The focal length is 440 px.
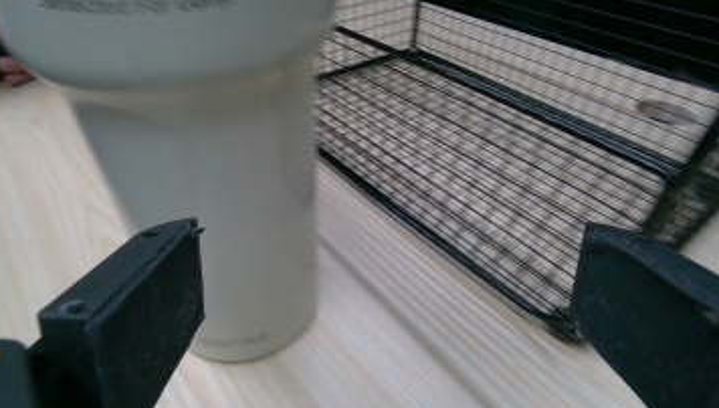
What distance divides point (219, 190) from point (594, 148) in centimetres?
32.3

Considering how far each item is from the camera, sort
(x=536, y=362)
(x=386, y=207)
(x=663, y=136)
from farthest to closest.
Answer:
(x=663, y=136) > (x=386, y=207) > (x=536, y=362)

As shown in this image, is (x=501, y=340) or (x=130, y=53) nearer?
(x=130, y=53)

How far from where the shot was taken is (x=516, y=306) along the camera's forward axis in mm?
235

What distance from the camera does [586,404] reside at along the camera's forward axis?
195 mm

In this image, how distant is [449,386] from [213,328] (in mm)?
107

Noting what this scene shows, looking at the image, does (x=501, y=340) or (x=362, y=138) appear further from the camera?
(x=362, y=138)

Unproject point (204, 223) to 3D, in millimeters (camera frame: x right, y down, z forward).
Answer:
(-52, 6, 146)

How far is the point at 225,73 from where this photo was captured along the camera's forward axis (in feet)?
0.362

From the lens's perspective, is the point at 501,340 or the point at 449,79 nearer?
the point at 501,340

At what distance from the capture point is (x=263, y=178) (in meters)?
0.146

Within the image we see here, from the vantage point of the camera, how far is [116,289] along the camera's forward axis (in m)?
0.063

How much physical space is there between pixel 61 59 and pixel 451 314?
19.7cm

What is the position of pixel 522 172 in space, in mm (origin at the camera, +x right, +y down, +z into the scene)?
(120, -23, 329)

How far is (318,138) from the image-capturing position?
35.5cm

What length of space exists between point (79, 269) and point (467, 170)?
0.855ft

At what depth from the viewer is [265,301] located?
0.181 metres

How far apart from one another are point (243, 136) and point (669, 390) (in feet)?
0.377

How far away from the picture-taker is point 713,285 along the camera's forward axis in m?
0.066

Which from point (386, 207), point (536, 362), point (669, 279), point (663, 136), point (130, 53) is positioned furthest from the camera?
point (663, 136)

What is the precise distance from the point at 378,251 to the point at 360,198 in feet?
0.164

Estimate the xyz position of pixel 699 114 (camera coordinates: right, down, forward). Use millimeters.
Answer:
(314, -83, 415)

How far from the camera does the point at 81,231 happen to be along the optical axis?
265mm
